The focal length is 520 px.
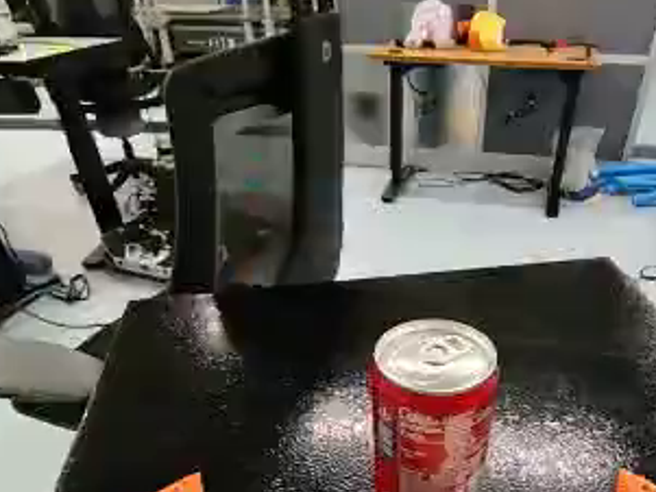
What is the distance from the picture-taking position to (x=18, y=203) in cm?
319.2

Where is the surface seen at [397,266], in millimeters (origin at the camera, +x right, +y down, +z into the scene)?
(314, 94, 2370)

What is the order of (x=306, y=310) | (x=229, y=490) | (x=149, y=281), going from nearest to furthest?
(x=229, y=490)
(x=306, y=310)
(x=149, y=281)

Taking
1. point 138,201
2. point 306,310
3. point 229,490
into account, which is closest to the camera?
point 229,490

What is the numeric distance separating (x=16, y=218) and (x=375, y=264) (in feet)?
6.172

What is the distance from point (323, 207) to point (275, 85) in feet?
0.533

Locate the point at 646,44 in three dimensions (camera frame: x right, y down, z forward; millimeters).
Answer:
(1629, -1023, 2768)

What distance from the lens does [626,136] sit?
2.976 metres

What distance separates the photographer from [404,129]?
3367mm

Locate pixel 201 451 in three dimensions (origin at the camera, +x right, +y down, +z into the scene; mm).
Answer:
(-79, 126, 316)

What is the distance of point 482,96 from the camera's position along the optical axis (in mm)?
3178

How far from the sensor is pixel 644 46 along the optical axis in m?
2.775

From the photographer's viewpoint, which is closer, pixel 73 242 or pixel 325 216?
pixel 325 216

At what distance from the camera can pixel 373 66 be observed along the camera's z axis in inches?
131.14

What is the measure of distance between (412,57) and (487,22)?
38.1 centimetres

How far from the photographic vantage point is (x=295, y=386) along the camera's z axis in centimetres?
36.5

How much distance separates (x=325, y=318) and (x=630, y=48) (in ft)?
9.929

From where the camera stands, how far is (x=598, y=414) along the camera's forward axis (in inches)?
12.32

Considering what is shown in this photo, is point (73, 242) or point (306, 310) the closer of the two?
point (306, 310)

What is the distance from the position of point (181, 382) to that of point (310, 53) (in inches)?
15.98

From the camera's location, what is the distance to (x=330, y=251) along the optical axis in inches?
31.64

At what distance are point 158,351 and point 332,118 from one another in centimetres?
39.3

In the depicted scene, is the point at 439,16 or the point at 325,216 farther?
the point at 439,16
